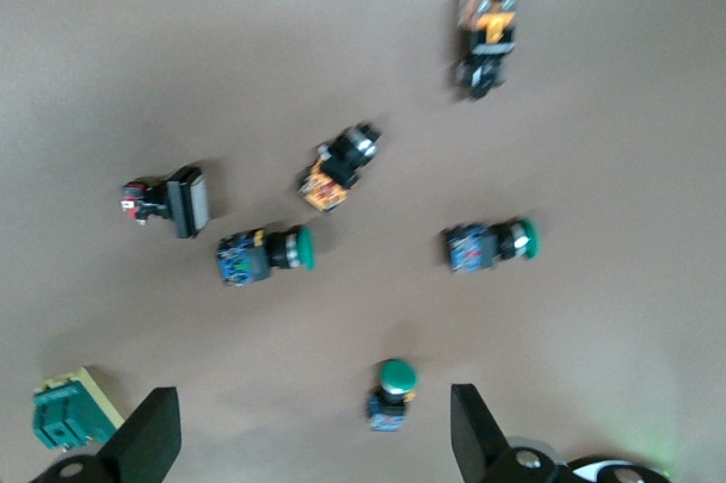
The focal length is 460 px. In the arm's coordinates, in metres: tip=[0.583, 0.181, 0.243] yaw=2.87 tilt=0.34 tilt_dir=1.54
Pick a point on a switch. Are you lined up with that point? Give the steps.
Switch: pixel (71, 409)
Where the gripper would land: (305, 177)
Gap right in the image ≈ -0.225 m
Gap up in the image ≈ -0.209 m
Image right, in the arm's axes = (cos(yaw), sin(yaw)) = (cos(2.87), sin(2.87)) = (-0.963, 0.268)
Image up, in the arm's axes = (-sin(yaw), cos(yaw)) = (-0.268, -0.963)
Move = gap right * image right + gap up * image up = -0.225 * (-0.963, 0.268) + (-0.209) * (-0.268, -0.963) = (0.273, 0.141) m
Target = tip + move = (0.583, 0.181) + (0.273, 0.141) = (0.856, 0.322) m
Distance to move = sqrt(0.273^2 + 0.141^2) = 0.307 m
Lined up (within 0.02 m)? 0.307 >= 0.02, so no
